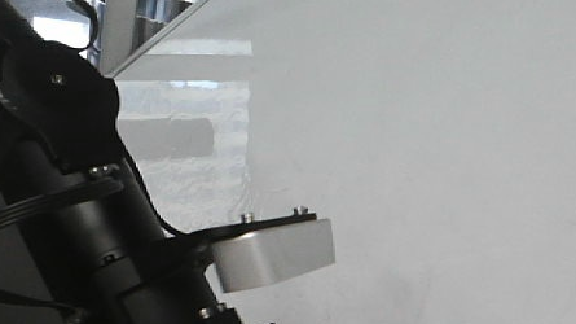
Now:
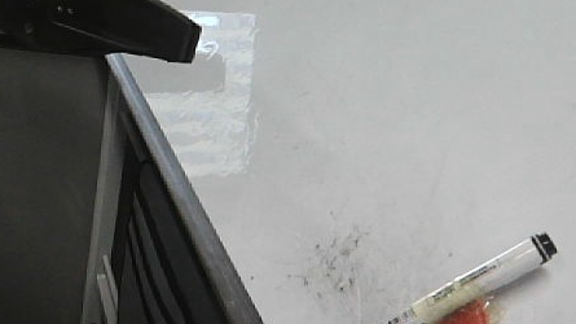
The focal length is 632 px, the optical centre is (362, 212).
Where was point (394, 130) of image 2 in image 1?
[377, 237]
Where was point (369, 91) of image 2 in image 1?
[351, 190]
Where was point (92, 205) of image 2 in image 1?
hidden
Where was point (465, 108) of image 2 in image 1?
[452, 216]
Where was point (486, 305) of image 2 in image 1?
out of view
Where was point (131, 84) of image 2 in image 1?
hidden
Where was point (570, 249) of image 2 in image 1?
out of view
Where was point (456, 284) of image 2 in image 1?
out of view
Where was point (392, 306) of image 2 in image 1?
out of view
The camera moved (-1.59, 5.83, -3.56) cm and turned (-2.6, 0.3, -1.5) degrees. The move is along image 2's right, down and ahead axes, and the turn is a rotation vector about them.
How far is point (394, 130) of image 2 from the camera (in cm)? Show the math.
Same point in image 1: (377, 237)
Lens distortion: small
Corrected for the turn = (377, 237) rotated by (2.6, -0.3, 1.5) degrees = (373, 209)
Shift in y = 209 - 130 = 79 px
Pixels from centre = 209 - 212 = -3 px
Depth = (focal length × move down - pixels from centre × move ahead) / shift = (632 × 5.83 - (-3) × (-3.56)) / 79 = (3684.56 - 10.68) / 79 = 3673.88 / 79 = 46.5 cm
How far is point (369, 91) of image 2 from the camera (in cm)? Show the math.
Same point in image 1: (351, 190)
Lens distortion: small
Corrected for the turn = (351, 190) rotated by (2.6, -0.3, 1.5) degrees = (349, 161)
Shift in y = 161 - 91 = 70 px
Pixels from centre = 161 - 212 = -51 px
Depth = (focal length × move down - pixels from centre × move ahead) / shift = (632 × 5.83 - (-51) × (-3.56)) / 70 = (3684.56 - 181.56) / 70 = 3503 / 70 = 50.0 cm
